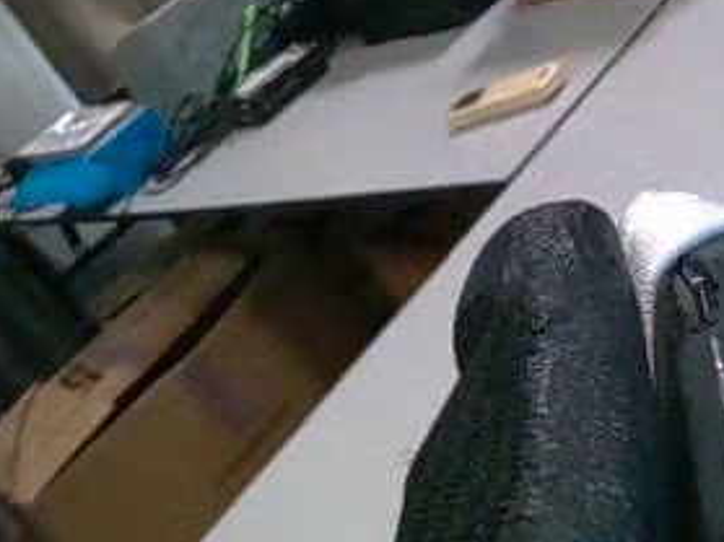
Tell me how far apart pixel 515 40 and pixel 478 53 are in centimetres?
4.8

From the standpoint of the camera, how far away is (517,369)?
70 mm

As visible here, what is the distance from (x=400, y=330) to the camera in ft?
2.439

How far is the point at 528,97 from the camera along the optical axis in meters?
0.922

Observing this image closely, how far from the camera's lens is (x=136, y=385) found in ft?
4.415

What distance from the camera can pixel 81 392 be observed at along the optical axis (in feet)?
4.627

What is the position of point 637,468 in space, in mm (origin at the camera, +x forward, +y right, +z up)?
(63, 16, -12)

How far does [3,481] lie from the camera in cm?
132.8

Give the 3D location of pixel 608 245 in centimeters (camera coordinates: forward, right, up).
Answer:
(8.6, 2.0, 0.2)

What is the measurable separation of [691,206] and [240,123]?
1322 mm

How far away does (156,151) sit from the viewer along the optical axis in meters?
1.413

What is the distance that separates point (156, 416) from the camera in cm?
132.5

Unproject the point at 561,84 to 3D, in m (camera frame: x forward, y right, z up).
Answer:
(0.922, 0.177, 0.165)

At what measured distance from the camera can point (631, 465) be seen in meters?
0.063
